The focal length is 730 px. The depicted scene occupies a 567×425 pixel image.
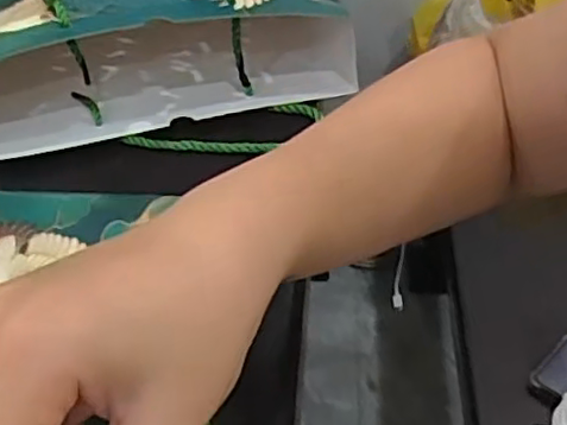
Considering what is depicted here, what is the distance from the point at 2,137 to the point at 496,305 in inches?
20.53

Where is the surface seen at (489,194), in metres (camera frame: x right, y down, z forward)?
(0.103, -0.009, 0.379)

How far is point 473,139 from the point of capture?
34.4 cm

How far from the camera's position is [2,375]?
18.1cm

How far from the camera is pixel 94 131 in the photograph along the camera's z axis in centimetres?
47.4

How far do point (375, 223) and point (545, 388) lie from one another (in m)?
0.46

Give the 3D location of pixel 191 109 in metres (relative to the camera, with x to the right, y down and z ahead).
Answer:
(-0.063, -0.069, 0.495)

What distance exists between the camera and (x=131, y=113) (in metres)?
0.49

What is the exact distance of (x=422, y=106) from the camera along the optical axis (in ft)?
1.07

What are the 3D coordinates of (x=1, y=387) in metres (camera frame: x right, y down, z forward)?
(-0.071, 0.044, 0.180)

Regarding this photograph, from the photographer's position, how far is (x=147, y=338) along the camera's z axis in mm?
200

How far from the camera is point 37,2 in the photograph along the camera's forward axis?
46.7cm

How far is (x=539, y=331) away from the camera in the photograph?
757 millimetres

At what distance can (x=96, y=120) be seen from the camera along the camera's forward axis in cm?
48.4
